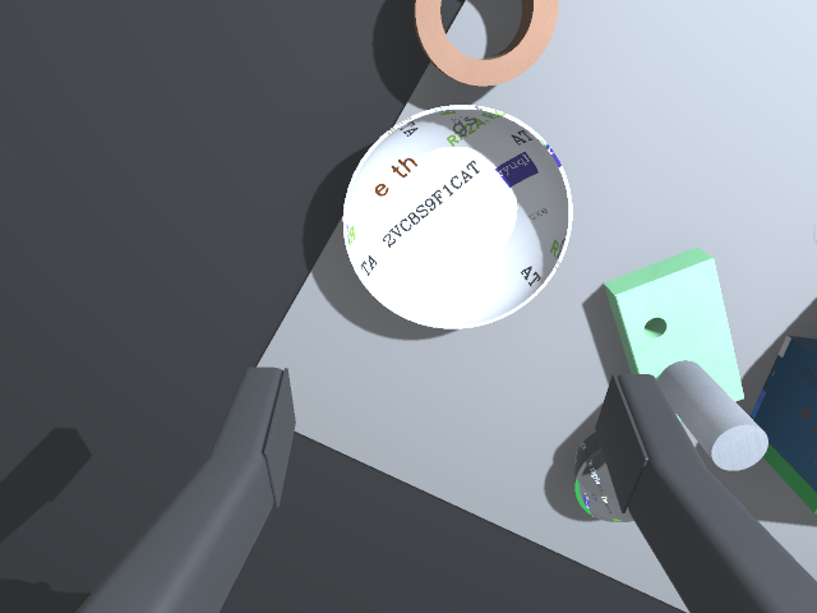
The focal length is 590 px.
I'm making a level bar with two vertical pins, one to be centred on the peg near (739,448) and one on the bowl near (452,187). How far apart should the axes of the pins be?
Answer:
13 cm
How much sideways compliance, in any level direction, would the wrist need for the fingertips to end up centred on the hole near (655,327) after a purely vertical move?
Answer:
11 cm
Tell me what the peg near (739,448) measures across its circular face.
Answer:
2 cm
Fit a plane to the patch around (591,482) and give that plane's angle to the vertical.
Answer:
89 deg
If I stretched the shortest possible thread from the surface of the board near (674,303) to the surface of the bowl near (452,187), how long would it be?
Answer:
3 cm
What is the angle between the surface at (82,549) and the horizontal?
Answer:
0 deg
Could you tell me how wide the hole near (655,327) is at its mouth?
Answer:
1 cm
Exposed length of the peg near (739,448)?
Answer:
5 cm
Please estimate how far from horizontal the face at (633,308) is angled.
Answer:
0 deg
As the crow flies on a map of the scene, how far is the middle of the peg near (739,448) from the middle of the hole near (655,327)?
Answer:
3 cm
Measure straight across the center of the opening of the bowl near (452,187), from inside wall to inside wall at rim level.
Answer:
9 cm
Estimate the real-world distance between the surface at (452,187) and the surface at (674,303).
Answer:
11 cm
